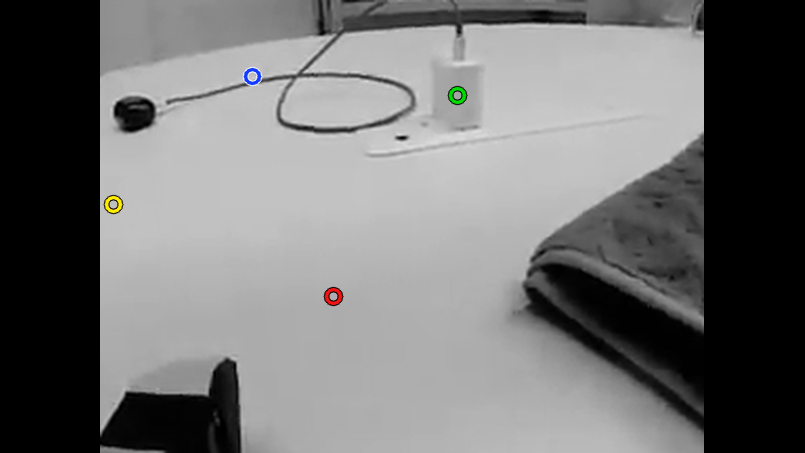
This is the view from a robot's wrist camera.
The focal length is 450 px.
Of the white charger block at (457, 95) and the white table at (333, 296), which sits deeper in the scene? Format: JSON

{"value": "white charger block"}

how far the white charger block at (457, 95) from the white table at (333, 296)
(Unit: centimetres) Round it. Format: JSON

{"value_cm": 22}

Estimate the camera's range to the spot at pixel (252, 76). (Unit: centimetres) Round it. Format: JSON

{"value_cm": 57}

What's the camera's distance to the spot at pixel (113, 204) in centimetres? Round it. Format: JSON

{"value_cm": 29}

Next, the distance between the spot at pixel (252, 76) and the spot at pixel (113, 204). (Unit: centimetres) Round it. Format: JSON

{"value_cm": 34}

